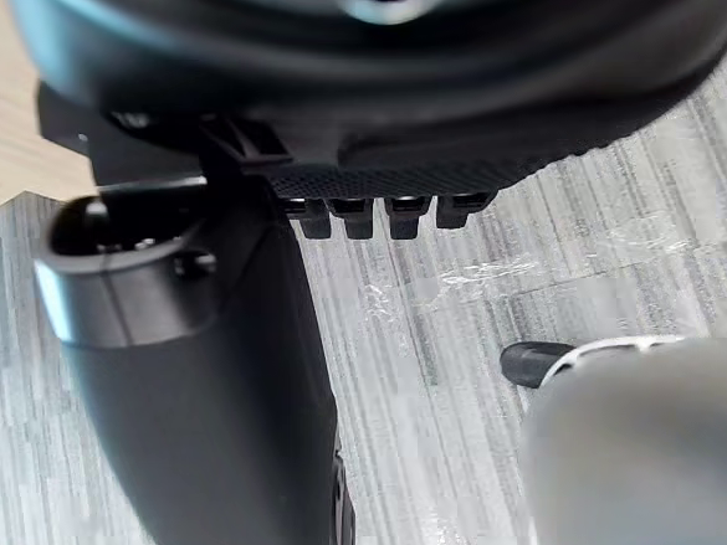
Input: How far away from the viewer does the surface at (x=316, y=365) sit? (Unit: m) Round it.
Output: 0.07 m
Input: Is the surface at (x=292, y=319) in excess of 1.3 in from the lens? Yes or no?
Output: yes
